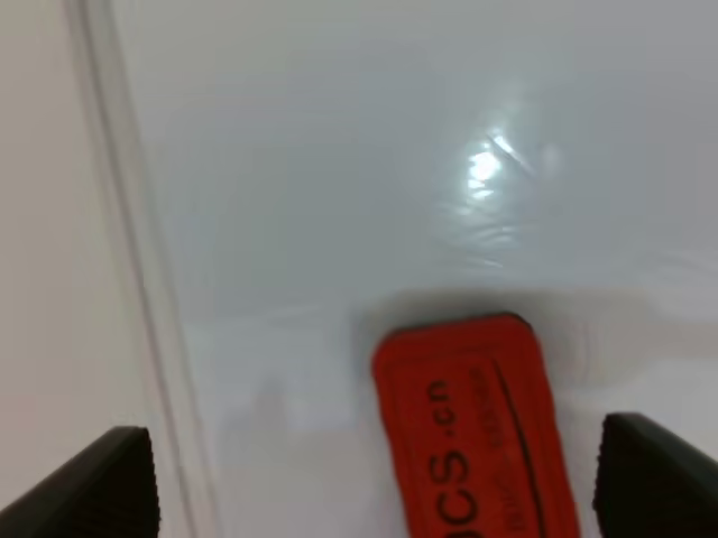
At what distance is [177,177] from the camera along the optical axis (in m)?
0.227

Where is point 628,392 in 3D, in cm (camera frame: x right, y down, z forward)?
(8.7, 4.0, 22.6)

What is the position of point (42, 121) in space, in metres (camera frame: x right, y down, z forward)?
(-0.106, -0.050, 0.226)

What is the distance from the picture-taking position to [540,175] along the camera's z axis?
218mm

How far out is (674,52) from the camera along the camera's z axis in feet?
0.690

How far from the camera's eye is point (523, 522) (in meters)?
0.218

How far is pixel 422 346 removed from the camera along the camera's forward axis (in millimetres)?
216

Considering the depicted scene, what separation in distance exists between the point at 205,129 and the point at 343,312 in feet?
0.247

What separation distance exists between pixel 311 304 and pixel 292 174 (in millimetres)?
44

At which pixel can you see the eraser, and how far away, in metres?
(477,426), 0.216 metres

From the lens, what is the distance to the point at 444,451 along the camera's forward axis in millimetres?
218

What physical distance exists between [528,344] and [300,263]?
7.9cm

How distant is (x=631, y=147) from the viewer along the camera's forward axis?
215 mm

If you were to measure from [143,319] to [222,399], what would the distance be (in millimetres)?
39

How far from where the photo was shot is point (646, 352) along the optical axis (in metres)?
0.223
